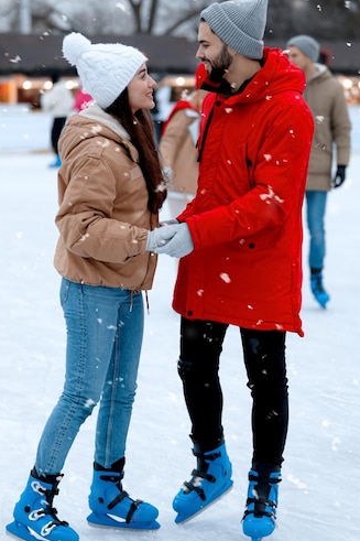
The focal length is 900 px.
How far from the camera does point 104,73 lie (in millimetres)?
2570

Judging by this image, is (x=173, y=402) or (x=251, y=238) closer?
(x=251, y=238)

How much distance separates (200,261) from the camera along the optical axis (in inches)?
111

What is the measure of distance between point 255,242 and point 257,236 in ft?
0.07

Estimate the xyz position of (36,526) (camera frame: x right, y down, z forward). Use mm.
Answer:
(-434, 775, 2738)

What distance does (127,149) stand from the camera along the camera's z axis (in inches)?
102

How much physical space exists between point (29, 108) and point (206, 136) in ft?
103

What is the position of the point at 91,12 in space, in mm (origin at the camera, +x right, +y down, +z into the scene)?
(-3427, -10025, 34886)

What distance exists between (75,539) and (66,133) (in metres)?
1.21

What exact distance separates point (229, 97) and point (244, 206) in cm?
36

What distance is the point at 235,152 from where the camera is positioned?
2.73 meters

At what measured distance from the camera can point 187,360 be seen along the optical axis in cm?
293

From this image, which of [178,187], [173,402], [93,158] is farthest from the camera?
[178,187]

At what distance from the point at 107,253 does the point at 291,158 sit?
61 centimetres

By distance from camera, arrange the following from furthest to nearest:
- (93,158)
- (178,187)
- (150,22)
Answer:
(150,22) → (178,187) → (93,158)

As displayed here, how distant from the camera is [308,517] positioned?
3027 millimetres

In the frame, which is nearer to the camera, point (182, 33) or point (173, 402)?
point (173, 402)

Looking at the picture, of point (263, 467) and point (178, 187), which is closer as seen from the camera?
point (263, 467)

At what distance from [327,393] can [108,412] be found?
1656 millimetres

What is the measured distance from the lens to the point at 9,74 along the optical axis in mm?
42372

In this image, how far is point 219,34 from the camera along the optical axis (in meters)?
2.71

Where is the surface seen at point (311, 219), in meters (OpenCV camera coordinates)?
(0.85, -0.33, 5.88)

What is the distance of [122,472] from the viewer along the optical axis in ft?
9.67
